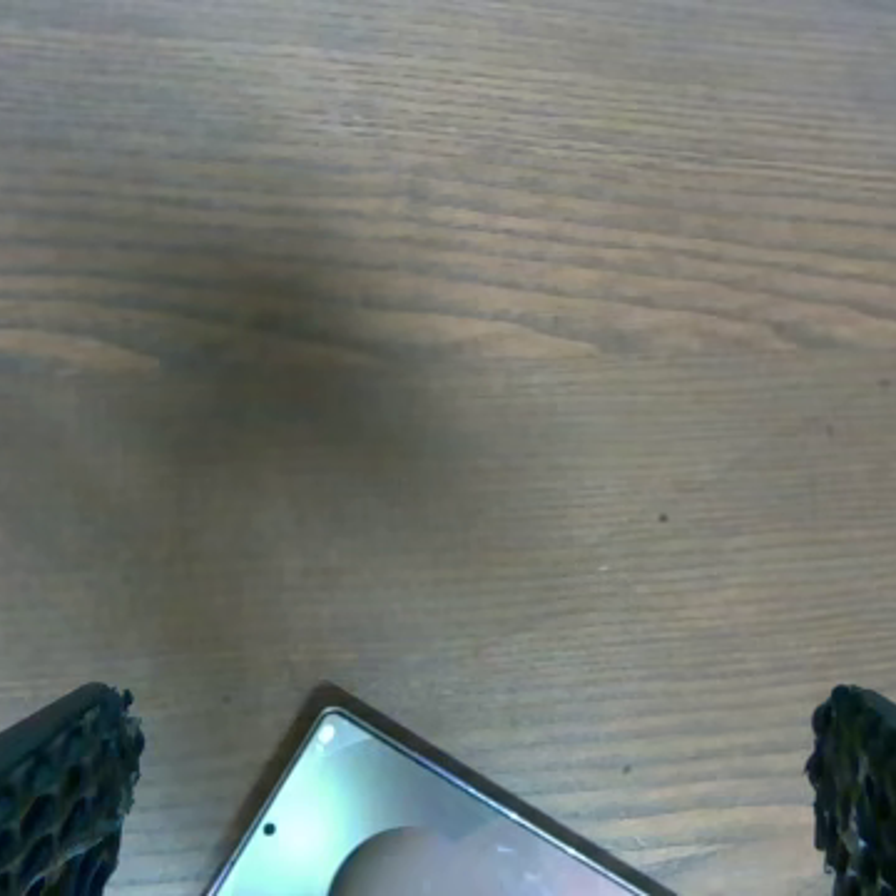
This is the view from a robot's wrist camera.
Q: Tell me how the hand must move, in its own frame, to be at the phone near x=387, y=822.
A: Left 2.8 cm, down 13.3 cm, forward 9.5 cm.
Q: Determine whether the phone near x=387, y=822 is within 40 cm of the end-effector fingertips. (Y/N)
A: Y.
